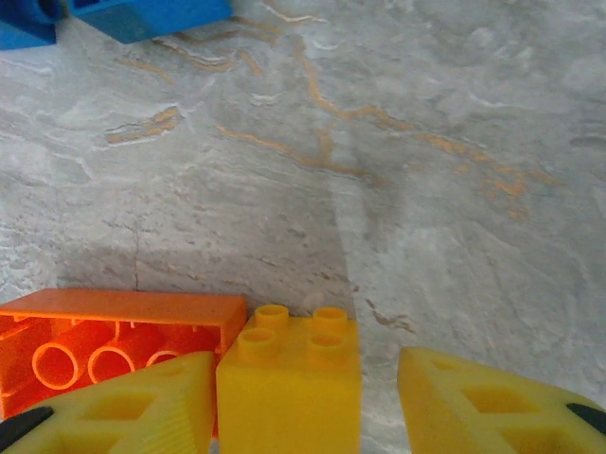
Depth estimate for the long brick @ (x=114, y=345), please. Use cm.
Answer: 9.5 cm
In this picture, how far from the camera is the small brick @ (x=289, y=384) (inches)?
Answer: 3.0 in
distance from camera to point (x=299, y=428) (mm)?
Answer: 79 mm
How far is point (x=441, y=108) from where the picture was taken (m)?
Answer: 0.097 m
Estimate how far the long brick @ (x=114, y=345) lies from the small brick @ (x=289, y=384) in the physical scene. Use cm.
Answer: 5.0 cm
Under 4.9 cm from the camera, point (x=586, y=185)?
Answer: Nope
